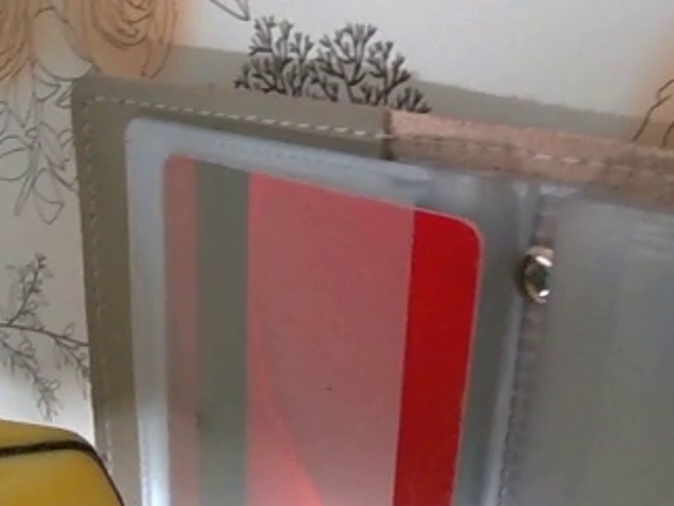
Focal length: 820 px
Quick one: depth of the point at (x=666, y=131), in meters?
~0.085 m
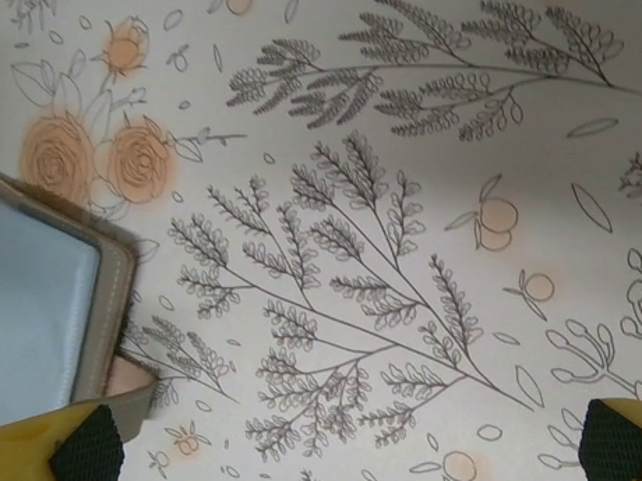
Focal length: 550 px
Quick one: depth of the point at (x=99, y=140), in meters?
~0.194 m
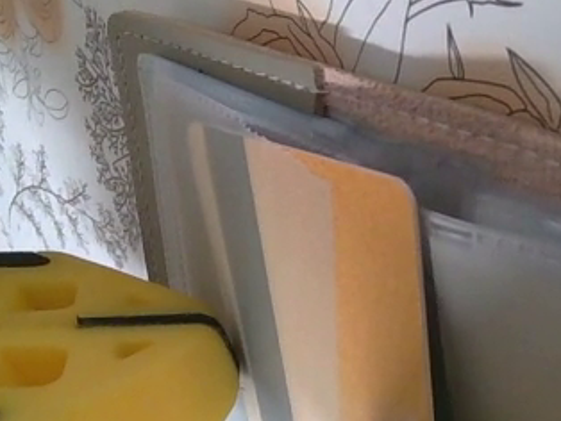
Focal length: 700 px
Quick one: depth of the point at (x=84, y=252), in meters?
~0.225 m
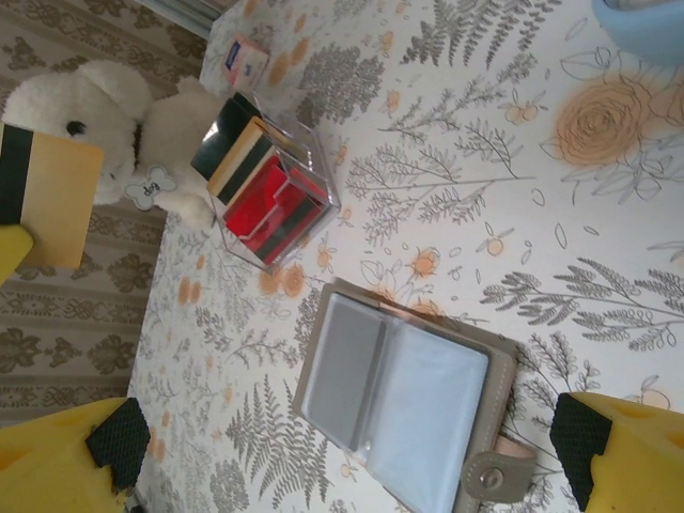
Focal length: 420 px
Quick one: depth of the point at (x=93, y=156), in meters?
~0.250 m
